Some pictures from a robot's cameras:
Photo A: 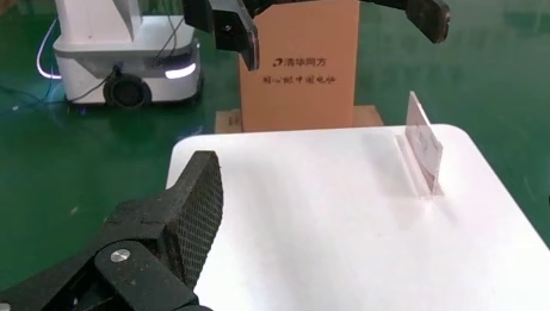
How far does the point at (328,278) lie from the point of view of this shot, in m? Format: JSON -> {"value_m": 0.69}
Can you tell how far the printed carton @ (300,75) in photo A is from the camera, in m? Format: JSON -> {"value_m": 1.71}
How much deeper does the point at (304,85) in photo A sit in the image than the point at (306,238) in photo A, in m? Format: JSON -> {"value_m": 0.97}
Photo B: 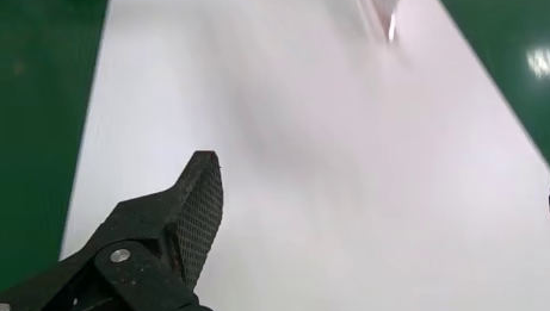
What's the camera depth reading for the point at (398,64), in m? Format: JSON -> {"value_m": 0.73}
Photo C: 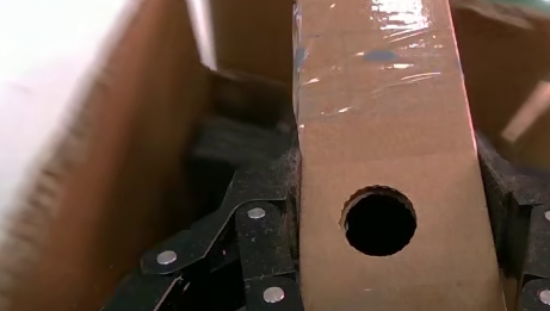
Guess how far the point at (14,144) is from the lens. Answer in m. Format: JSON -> {"value_m": 0.49}
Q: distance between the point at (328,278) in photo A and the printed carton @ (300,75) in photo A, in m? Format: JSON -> {"value_m": 1.10}
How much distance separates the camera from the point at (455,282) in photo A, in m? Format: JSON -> {"value_m": 0.66}
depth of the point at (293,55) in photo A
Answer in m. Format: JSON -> {"value_m": 1.67}
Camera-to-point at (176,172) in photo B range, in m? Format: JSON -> {"value_m": 0.62}
